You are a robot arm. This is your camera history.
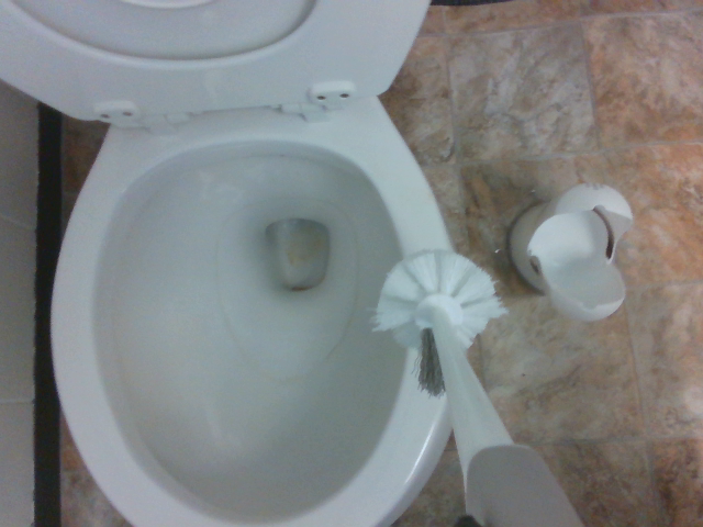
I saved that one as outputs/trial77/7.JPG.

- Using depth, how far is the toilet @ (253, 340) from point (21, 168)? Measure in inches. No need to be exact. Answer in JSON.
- {"estimate_in": 18}
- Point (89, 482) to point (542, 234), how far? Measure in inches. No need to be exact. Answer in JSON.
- {"estimate_in": 27}
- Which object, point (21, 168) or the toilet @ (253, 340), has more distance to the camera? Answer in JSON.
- {"estimate": "point (21, 168)"}
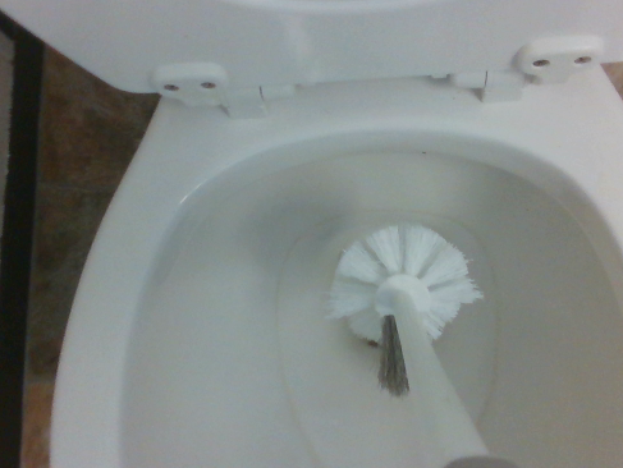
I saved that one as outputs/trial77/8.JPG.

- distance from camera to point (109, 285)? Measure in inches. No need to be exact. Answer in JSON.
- {"estimate_in": 17}
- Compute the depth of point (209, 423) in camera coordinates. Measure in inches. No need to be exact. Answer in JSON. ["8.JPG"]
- {"estimate_in": 20}
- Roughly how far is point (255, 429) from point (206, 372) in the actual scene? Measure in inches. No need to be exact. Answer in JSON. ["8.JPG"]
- {"estimate_in": 2}
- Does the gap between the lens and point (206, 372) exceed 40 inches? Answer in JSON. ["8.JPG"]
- {"estimate": false}
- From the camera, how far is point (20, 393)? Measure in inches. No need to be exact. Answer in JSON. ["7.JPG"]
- {"estimate_in": 36}
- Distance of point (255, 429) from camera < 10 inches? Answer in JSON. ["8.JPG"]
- {"estimate": false}
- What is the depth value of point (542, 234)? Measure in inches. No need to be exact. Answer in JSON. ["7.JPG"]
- {"estimate_in": 33}
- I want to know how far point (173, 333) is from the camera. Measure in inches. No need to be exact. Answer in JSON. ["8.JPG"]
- {"estimate_in": 19}
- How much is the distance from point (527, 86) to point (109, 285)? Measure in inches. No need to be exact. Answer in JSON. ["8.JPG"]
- {"estimate_in": 10}
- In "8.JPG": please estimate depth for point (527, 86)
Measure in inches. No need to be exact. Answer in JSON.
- {"estimate_in": 17}
